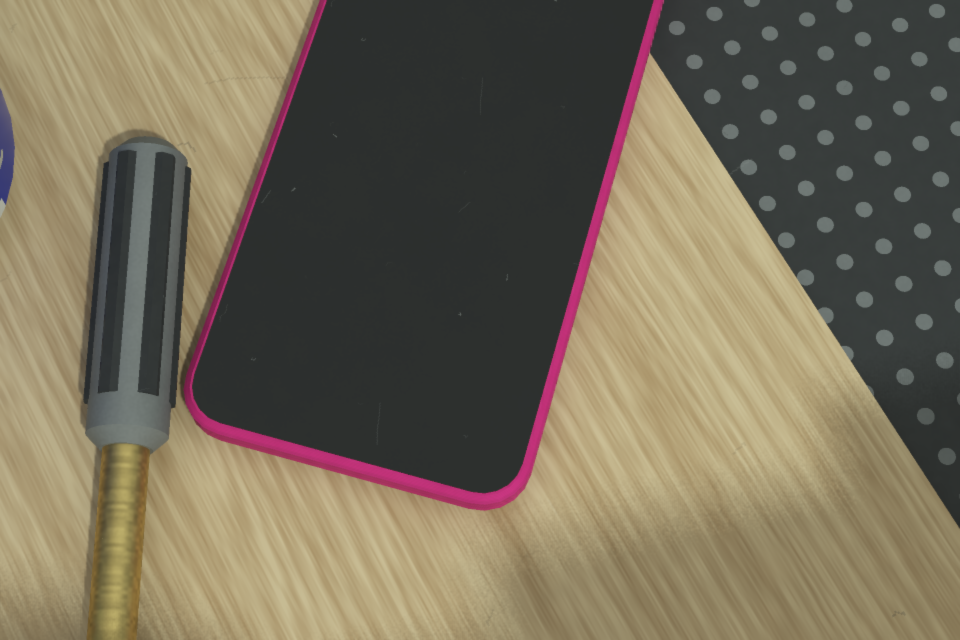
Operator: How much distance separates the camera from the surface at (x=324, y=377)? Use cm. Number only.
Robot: 37.4
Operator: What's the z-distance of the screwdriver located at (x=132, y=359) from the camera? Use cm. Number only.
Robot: 36.5
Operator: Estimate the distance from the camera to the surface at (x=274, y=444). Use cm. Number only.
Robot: 37.0
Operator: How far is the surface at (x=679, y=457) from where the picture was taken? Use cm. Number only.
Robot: 37.7
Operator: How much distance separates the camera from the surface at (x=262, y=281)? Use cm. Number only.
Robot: 38.1
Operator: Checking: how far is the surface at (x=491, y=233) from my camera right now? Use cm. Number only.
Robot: 38.5
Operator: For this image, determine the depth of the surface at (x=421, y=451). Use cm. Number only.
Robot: 36.8
